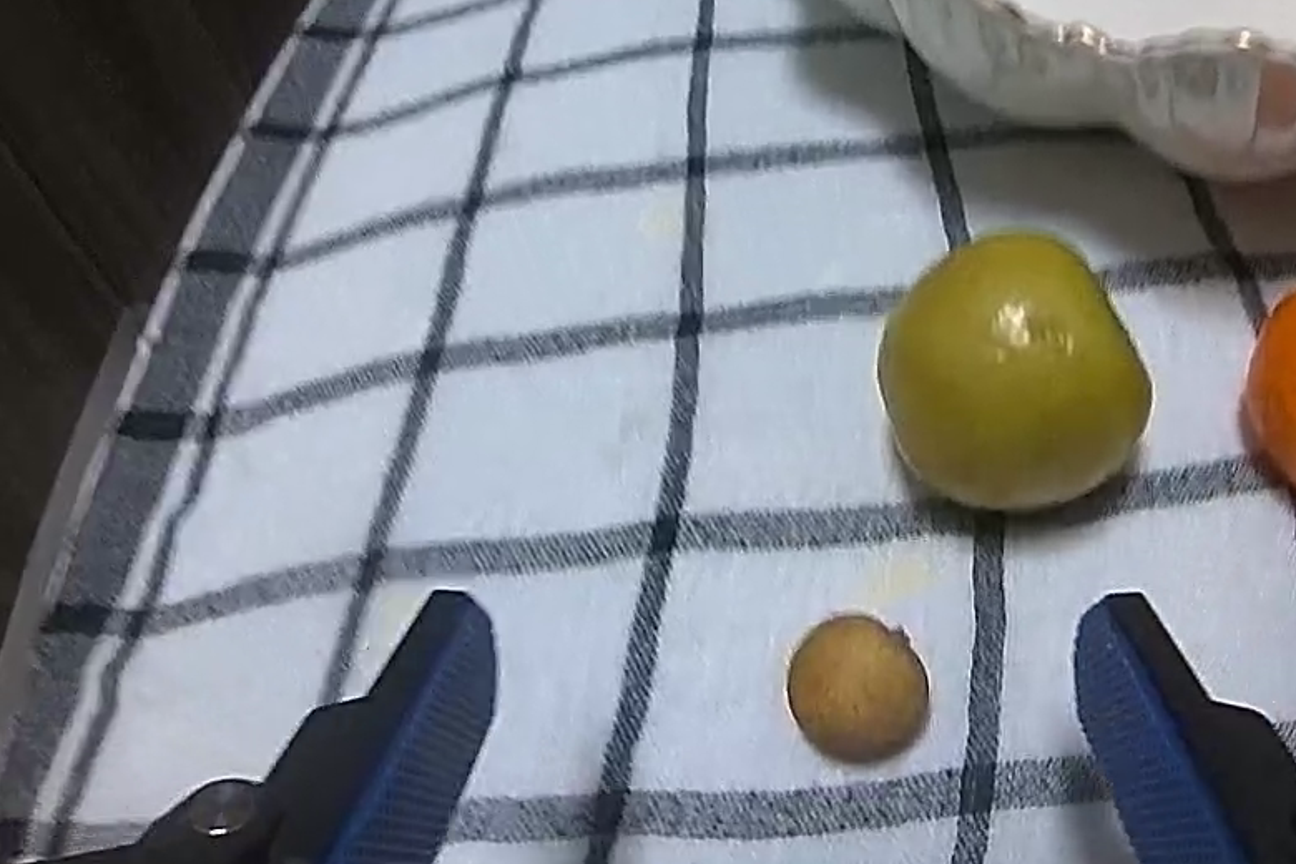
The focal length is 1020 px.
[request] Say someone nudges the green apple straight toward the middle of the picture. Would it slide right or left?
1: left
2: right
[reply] 1
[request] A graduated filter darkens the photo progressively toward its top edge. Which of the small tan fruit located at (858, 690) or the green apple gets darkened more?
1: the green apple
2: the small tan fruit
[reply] 1
